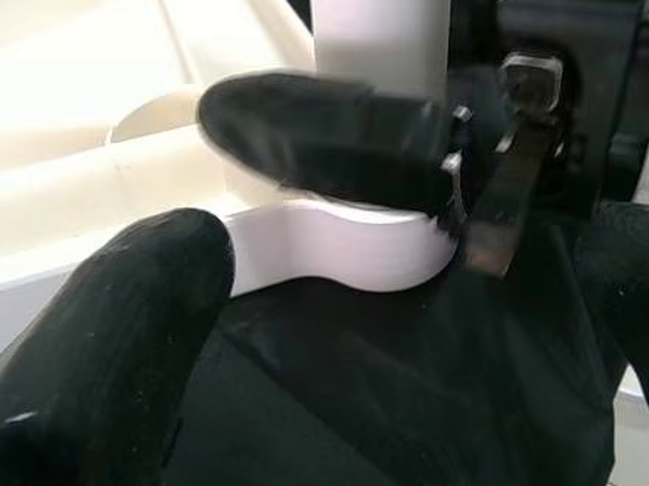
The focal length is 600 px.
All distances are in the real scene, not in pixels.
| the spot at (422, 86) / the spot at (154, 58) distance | 17.2 cm |
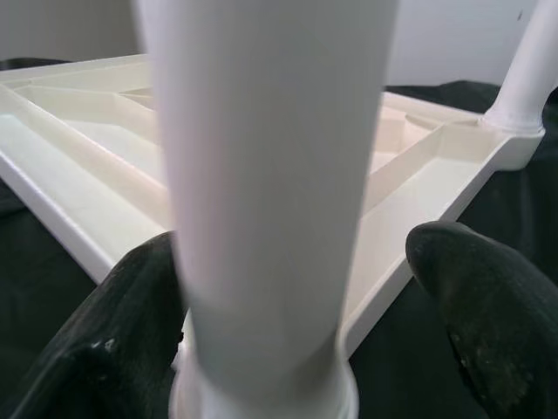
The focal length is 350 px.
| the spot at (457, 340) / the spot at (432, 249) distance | 2.2 cm |
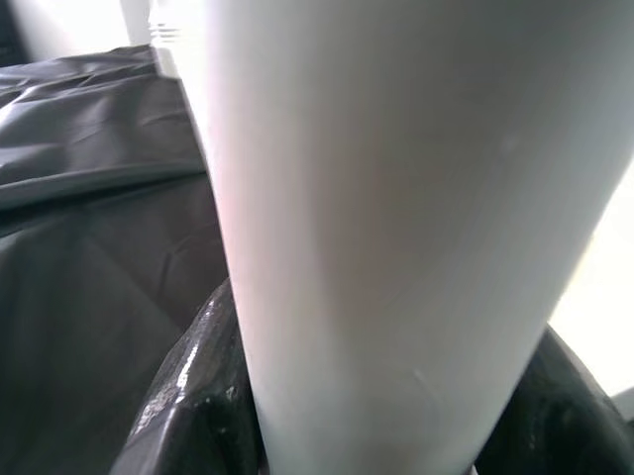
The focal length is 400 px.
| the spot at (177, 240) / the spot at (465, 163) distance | 20.1 cm |
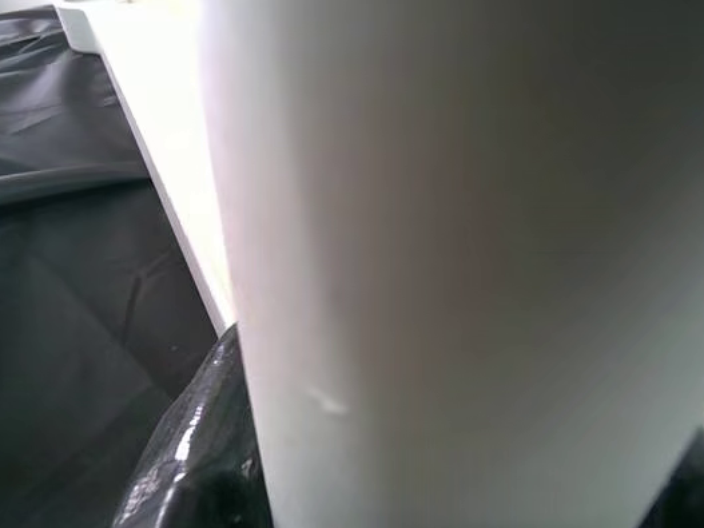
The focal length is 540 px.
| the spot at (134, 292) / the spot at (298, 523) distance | 17.6 cm |
